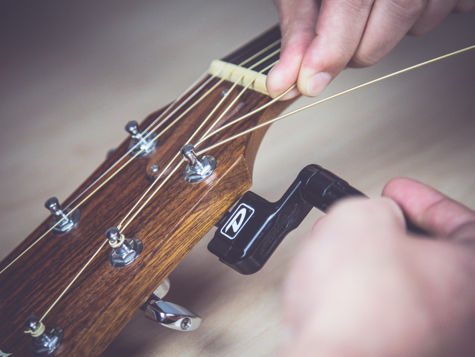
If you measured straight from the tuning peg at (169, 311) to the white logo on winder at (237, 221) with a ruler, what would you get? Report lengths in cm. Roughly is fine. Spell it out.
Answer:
Four centimetres.
